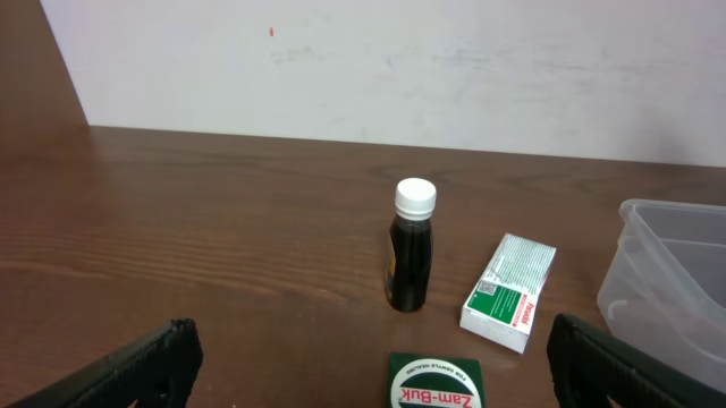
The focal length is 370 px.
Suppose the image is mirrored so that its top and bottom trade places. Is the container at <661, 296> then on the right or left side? right
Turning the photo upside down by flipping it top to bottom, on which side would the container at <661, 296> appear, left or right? right
